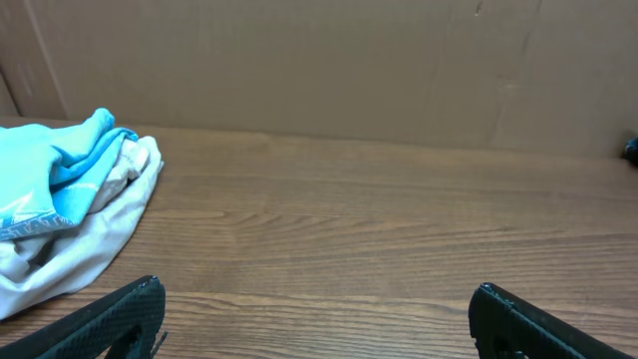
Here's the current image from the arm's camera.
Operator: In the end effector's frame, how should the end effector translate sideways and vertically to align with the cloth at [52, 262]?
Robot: left: 8.4 inches; down: 3.9 inches
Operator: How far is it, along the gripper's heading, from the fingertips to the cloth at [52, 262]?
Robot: roughly 5.1 inches
